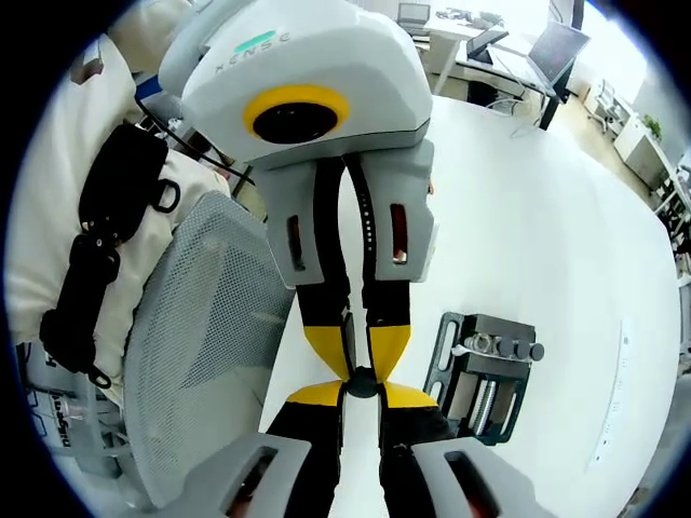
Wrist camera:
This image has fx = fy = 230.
**For this photo, is the spot at (489, 160) or the small dark rubber stopper located at (361, 380) closer to the camera?
A. the small dark rubber stopper located at (361, 380)
B. the spot at (489, 160)**
A.

**What's farther from the viewpoint: the spot at (275, 276) or the spot at (454, 408)?
A. the spot at (454, 408)
B. the spot at (275, 276)**
B.

**How far is the spot at (470, 315) from me, looking through this camera?
A. 0.44 meters
B. 0.23 meters**
B.

